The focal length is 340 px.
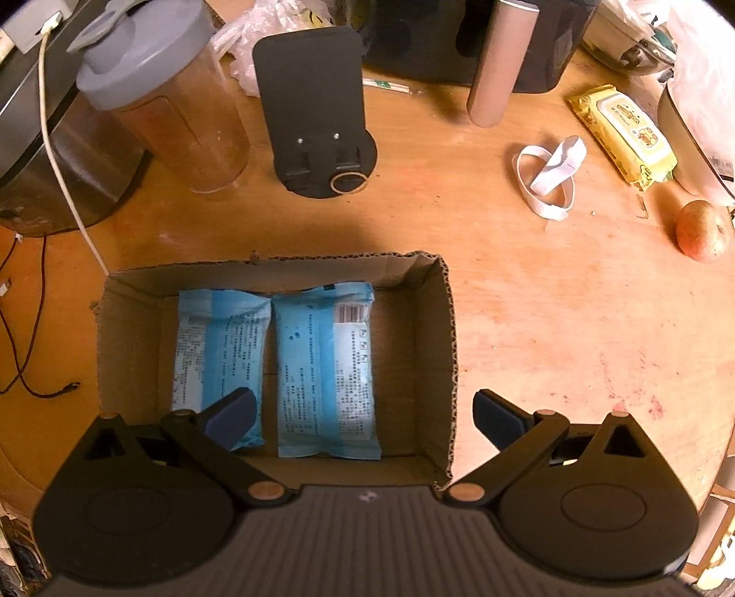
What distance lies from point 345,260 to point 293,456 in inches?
5.73

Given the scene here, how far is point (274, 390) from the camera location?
0.788ft

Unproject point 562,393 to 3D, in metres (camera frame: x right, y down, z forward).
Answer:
(0.168, 0.072, 0.249)

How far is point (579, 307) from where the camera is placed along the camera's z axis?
0.261m

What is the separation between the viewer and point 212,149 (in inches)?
8.42

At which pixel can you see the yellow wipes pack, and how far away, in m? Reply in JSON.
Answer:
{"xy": [620, 133], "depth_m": 0.259}

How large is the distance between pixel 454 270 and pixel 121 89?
0.263 metres

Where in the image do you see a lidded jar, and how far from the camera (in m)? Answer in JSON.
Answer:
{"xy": [179, 115], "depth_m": 0.164}

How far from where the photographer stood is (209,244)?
0.268 metres

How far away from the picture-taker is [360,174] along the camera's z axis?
0.745 feet

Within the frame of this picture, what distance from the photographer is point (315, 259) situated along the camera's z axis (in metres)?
0.191

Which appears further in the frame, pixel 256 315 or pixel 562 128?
pixel 562 128

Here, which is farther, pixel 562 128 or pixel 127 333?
pixel 562 128

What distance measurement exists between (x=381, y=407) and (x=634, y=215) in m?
0.337

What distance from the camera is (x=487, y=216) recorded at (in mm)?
274

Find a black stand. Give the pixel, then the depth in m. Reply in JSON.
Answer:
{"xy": [317, 110], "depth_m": 0.193}

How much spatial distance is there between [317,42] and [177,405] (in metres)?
0.260

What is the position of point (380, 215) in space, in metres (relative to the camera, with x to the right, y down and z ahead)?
(0.013, -0.077, 0.273)

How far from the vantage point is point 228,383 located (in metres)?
0.225

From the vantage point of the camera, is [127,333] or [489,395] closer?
[489,395]

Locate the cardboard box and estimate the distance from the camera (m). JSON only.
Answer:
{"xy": [449, 331], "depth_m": 0.182}
